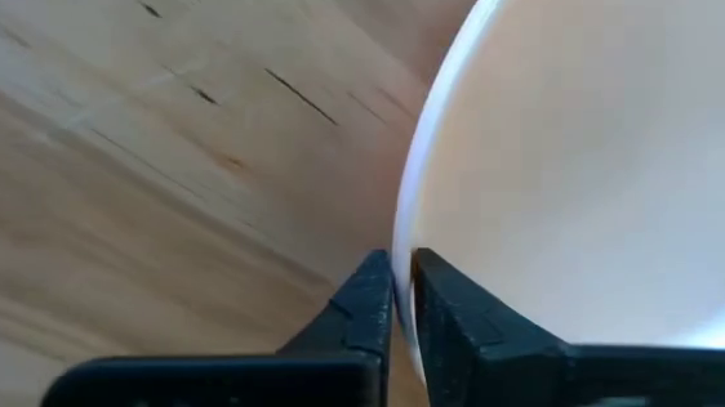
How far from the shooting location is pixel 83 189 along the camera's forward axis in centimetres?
9.8

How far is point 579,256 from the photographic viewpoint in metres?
0.140

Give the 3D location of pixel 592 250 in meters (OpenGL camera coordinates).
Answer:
(0.078, -0.016, -0.140)

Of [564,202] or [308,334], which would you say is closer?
[308,334]

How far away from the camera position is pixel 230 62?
0.092 meters

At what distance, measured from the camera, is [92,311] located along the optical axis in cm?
11.2

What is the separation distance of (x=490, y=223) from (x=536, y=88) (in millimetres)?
40

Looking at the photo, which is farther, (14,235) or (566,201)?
(566,201)

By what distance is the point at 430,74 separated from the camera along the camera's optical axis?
10.3 cm

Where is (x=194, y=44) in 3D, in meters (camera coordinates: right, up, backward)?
(-0.036, 0.034, -0.089)

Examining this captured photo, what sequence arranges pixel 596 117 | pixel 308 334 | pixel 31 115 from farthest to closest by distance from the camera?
pixel 596 117, pixel 31 115, pixel 308 334

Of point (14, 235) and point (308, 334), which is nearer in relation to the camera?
point (308, 334)

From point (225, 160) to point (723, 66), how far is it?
5.63 inches

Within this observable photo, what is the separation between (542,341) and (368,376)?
1.55 inches

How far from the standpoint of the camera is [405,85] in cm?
10.3

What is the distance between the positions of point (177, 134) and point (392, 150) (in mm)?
53

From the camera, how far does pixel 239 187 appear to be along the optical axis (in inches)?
4.16

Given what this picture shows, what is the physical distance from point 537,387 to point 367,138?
0.242ft

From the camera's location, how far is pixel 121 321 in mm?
115

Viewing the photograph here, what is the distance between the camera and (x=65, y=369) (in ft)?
0.386

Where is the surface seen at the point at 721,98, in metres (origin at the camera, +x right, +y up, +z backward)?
(0.109, 0.032, -0.125)

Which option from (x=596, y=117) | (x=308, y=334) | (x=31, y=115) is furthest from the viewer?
(x=596, y=117)

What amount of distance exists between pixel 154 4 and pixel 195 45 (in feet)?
0.035
